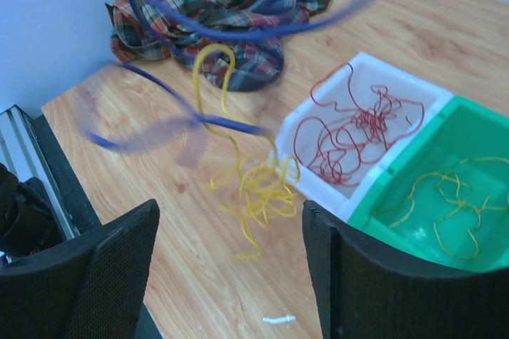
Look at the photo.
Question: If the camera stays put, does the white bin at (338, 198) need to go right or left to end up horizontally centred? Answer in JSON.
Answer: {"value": "left"}

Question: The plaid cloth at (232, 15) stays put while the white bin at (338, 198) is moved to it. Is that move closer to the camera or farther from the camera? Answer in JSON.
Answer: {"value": "farther"}

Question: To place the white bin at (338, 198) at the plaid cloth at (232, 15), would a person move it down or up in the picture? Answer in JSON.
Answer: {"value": "up"}

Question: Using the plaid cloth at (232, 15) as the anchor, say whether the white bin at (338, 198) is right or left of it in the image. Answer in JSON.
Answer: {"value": "right"}

